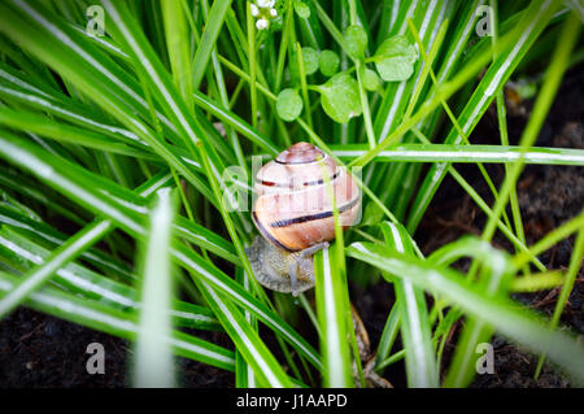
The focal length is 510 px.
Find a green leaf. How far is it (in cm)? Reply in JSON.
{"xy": [340, 97], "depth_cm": 11.3}
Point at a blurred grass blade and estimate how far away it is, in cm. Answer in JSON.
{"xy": [155, 300], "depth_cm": 7.0}
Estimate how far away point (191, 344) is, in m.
0.100
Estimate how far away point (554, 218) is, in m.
0.130
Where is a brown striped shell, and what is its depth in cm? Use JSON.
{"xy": [303, 197], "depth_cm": 11.3}
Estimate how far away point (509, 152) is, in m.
0.105
